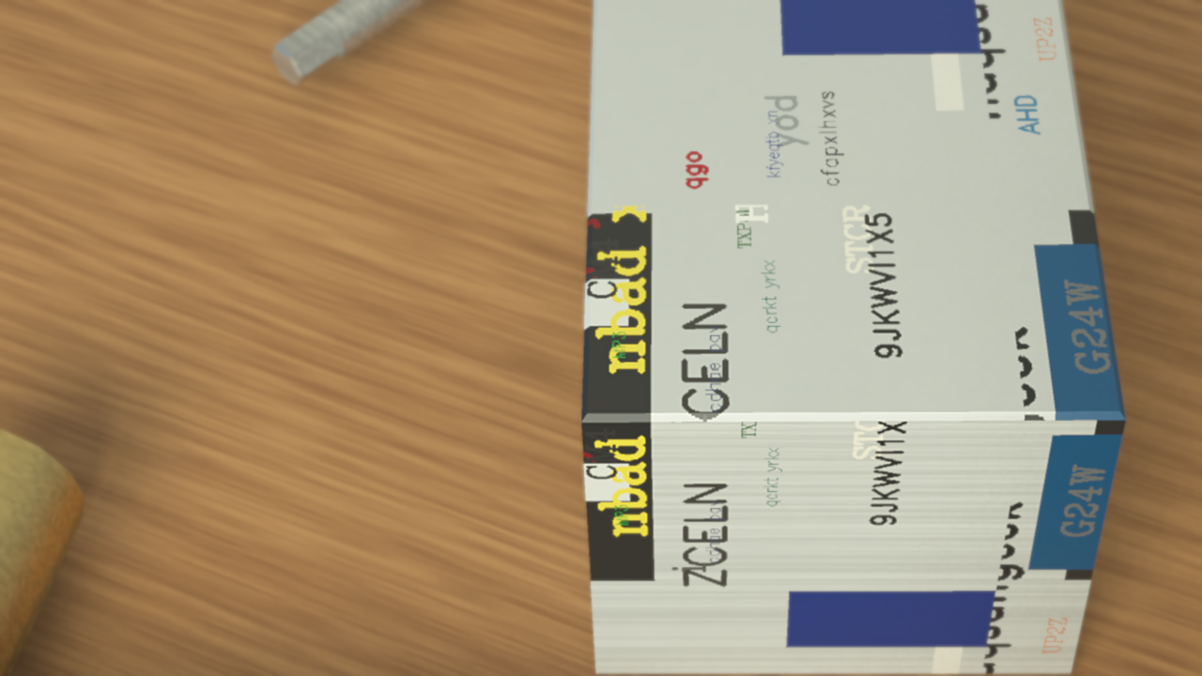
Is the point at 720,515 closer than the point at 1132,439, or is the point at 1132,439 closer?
the point at 720,515

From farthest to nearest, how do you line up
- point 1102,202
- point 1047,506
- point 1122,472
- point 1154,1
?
1. point 1154,1
2. point 1102,202
3. point 1122,472
4. point 1047,506

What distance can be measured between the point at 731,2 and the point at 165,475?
11.5cm

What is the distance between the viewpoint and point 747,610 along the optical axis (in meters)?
0.341

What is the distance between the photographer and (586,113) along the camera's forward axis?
43.0 centimetres

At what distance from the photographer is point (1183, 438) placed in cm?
37.9

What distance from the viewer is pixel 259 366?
0.394m

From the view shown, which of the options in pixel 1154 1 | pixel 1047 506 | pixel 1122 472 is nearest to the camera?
pixel 1047 506

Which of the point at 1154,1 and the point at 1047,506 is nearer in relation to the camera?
the point at 1047,506

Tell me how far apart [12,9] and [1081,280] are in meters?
0.223

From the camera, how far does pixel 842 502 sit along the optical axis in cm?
32.1

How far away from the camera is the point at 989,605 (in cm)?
33.8

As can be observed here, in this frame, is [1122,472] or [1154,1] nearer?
[1122,472]

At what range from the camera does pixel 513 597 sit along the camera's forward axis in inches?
14.33

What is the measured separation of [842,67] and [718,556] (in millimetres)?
73

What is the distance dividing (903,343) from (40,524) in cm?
12.8

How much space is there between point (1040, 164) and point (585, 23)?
0.431 ft

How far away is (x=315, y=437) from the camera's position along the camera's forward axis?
0.385 meters

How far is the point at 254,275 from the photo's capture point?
1.336ft

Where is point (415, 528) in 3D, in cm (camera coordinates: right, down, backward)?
(-2.8, 2.9, -37.3)

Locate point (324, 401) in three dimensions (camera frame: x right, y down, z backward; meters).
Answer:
(-0.044, 0.010, -0.389)

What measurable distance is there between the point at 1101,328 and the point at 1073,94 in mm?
44

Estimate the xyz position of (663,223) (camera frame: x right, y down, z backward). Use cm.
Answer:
(0.8, -1.5, -32.9)
